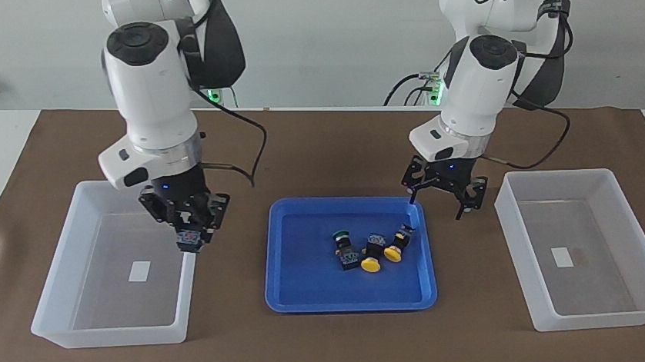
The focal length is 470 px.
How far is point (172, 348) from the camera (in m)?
0.865
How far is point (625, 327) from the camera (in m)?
0.906
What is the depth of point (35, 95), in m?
1.956
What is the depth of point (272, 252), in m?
0.965
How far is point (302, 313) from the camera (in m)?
0.903
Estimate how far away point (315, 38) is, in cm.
181.4
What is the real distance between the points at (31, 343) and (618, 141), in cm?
138.6
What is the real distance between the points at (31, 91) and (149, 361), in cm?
158.8
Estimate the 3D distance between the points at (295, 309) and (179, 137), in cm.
43.6
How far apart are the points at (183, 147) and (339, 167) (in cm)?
56.8
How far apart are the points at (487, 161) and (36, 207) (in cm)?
104.0
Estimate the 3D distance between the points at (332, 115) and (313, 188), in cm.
24.6
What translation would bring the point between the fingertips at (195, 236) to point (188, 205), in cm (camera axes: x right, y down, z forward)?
1.4, -5.2, -8.7
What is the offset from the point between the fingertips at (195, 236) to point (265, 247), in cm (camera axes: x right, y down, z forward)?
8.9, 3.7, 19.5
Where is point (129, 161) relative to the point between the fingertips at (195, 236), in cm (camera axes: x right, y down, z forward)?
-3.0, -10.9, -19.0
